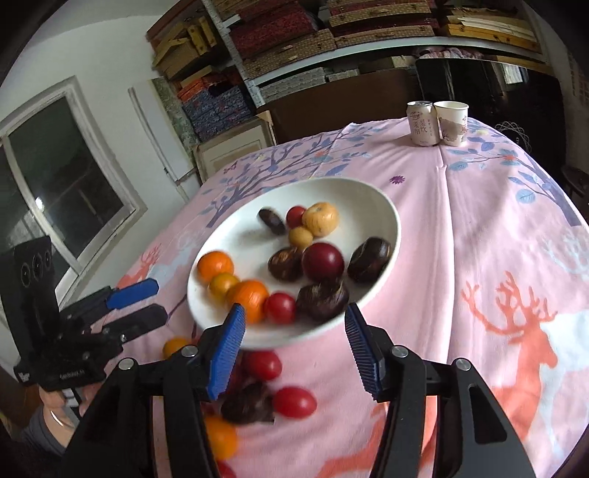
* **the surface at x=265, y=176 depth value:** 52.2 cm
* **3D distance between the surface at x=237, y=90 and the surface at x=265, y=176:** 112.3 cm
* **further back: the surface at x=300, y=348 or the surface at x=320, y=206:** the surface at x=320, y=206
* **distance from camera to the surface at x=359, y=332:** 9.3 cm
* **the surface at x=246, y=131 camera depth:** 123.5 cm
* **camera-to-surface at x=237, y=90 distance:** 116.8 cm
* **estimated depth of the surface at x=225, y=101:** 124.5 cm
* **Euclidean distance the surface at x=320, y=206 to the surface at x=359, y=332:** 18.9 cm
